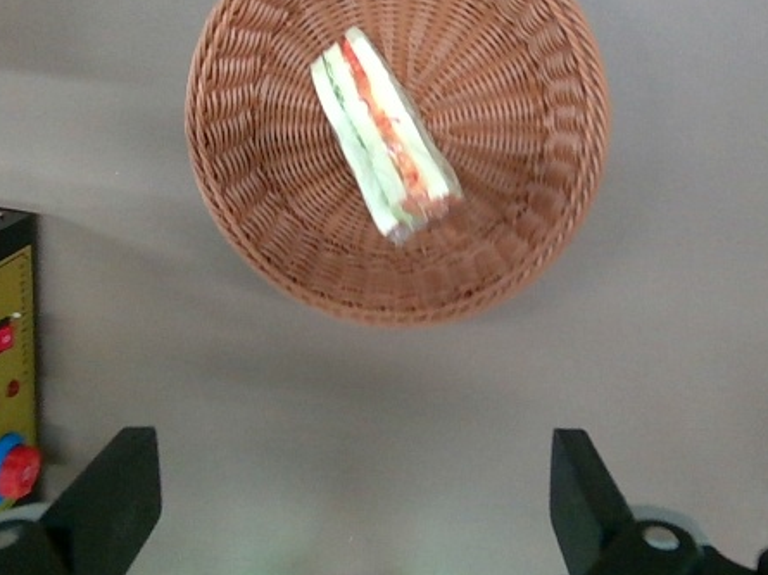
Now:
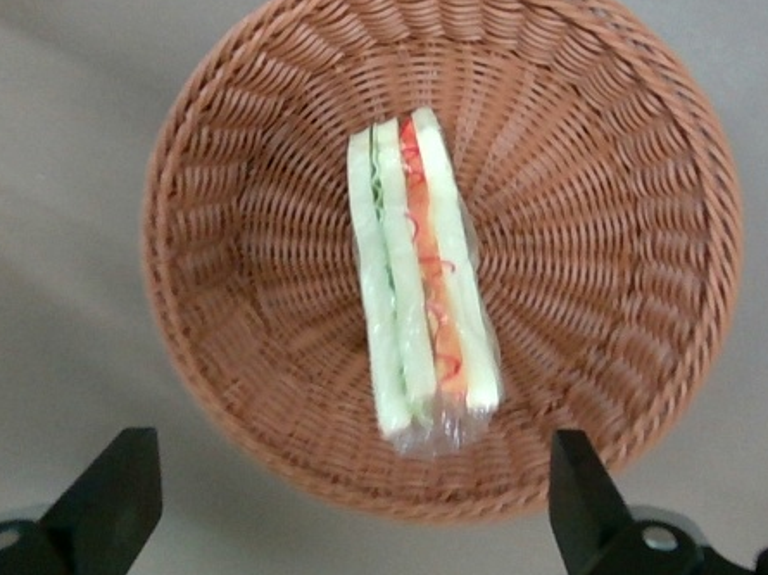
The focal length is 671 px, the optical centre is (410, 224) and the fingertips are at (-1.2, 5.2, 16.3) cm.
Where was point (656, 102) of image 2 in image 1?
out of view
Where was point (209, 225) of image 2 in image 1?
[239, 162]
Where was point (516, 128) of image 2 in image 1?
[422, 20]
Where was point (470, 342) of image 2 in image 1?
[420, 160]
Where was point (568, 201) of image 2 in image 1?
[476, 59]
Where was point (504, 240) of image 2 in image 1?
[441, 102]
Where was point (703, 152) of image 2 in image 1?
out of view
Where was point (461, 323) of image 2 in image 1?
[411, 150]
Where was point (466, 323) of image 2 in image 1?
[415, 149]
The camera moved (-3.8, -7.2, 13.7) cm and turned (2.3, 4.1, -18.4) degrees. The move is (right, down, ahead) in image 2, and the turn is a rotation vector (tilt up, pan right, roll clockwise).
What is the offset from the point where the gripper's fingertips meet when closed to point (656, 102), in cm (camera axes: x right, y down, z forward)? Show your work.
Same point in image 1: out of view, so can't triangulate
Estimated depth ≈ 30.7 cm
Right of the camera = (x - centre x) × depth / focal length = (656 - 410) × 30.7 / 671 = 11.3 cm
Down from the camera = (y - centre y) × depth / focal length = (102 - 224) × 30.7 / 671 = -5.6 cm
From the fingertips = (right, down, depth) - fingertips = (11.3, -5.6, 30.7) - (-1.2, 5.2, 16.3) = (12.5, -10.8, 14.4) cm
Between the fingers? no
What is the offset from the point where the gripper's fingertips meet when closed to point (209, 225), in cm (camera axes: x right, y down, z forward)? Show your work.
Same point in image 1: (239, 162)
Lens distortion: small
Without the rotation = (239, 162) rotated by (-2.3, -4.1, 18.4) degrees = (213, 128)
Disparity in y = 128 - 225 = -97 px
Pixels from centre = 128 - 224 = -96 px
Depth = (focal length × move down - pixels from centre × move ahead) / disparity = (671 × (-7.2) - (-96) × 13.7) / (-97) = (-4831.2 - (-1315.2)) / (-97) = -3516 / (-97) = 36.2 cm
Right of the camera = (x - centre x) × depth / focal length = (209 - 410) × 36.2 / 671 = -10.8 cm
Down from the camera = (y - centre y) × depth / focal length = (225 - 224) × 36.2 / 671 = 0.1 cm
From the fingertips = (right, down, depth) - fingertips = (-10.8, 0.1, 36.2) - (-1.2, 5.2, 16.3) = (-9.6, -5.1, 19.9) cm
Between the fingers? no
